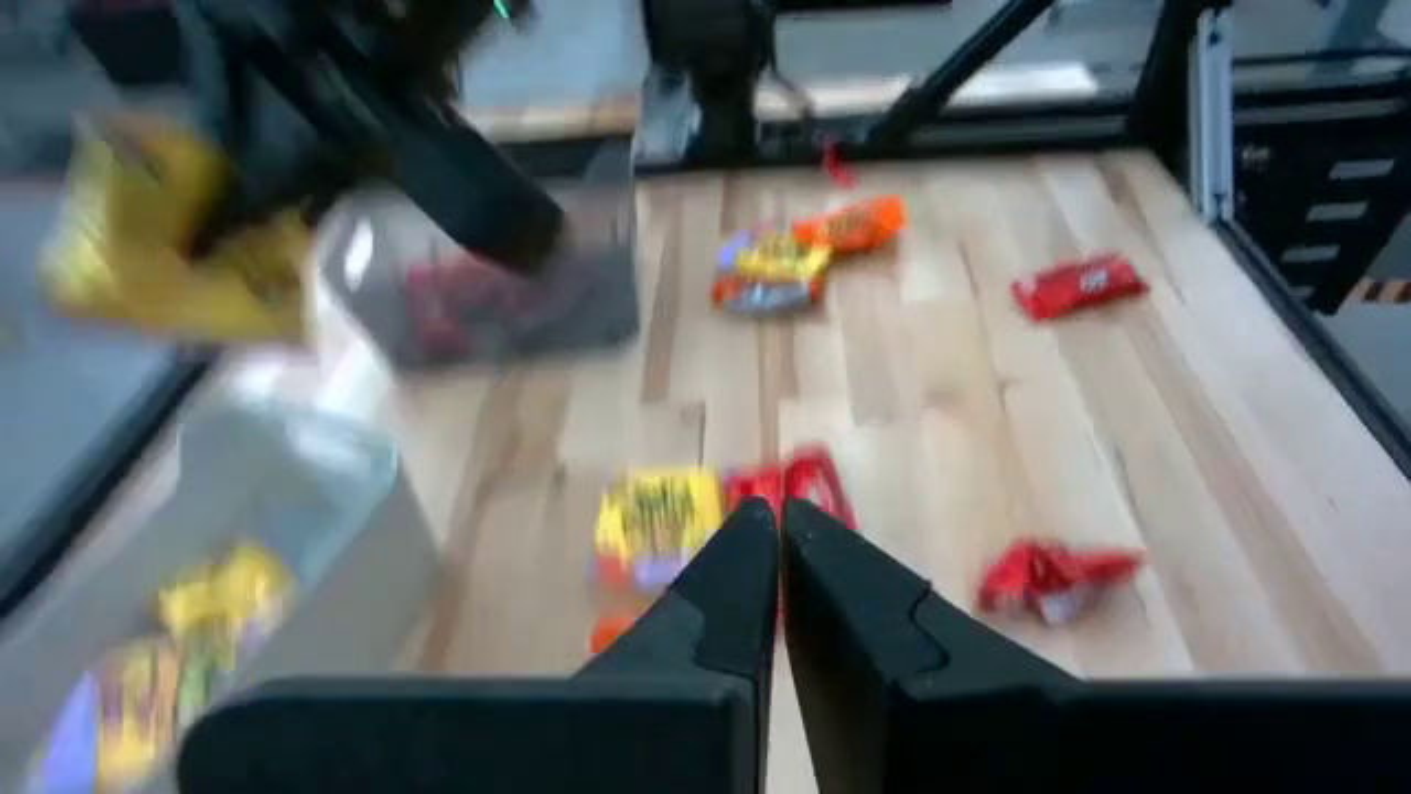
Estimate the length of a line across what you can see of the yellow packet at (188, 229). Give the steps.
Physical span ≈ 6.6 cm
Opposite edges: (166, 333), (207, 143)
Span in pixels = √((207 - 166)² + (333 - 143)²) = 194 px
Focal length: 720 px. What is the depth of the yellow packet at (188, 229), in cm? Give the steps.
Depth = focal length · physical span / span in pixels = 720 · 6.6 / 194 = 24.5 cm
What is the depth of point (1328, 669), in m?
0.299
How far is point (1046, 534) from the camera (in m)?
0.357
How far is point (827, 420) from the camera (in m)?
0.423
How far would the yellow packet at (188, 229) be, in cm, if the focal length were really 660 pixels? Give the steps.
Depth = focal length · physical span / span in pixels = 660 · 6.6 / 194 = 22.5 cm
